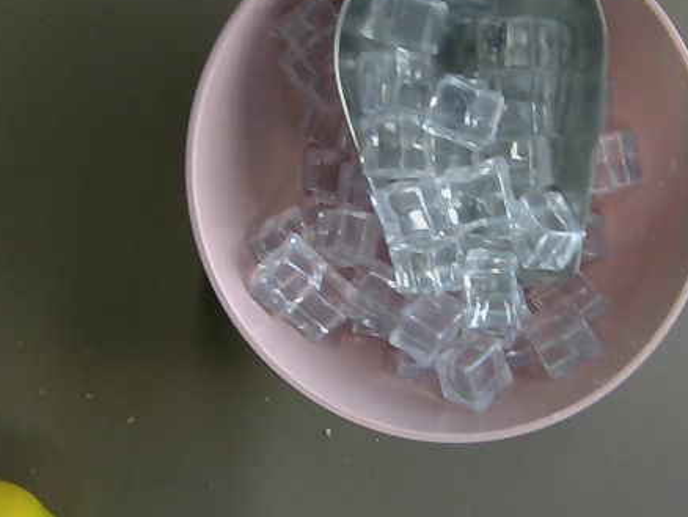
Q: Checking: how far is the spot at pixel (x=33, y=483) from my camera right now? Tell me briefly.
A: Roughly 37.1 cm.
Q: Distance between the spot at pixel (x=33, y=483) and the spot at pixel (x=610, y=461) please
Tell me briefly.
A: 29.2 cm or so.
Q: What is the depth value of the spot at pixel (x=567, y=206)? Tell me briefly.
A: Roughly 28.1 cm from the viewpoint.
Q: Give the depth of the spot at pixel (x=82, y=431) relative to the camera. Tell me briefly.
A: Approximately 37.0 cm.
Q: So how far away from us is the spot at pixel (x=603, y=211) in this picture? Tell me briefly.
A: 33.1 cm, roughly.
